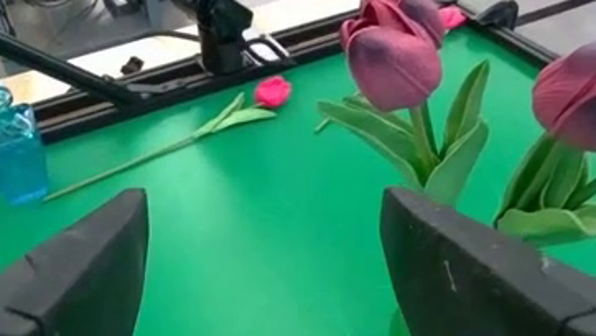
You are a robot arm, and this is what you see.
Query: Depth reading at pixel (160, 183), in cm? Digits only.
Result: 59.3
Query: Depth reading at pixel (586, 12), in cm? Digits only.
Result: 255.2
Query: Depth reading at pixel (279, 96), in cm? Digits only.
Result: 68.7
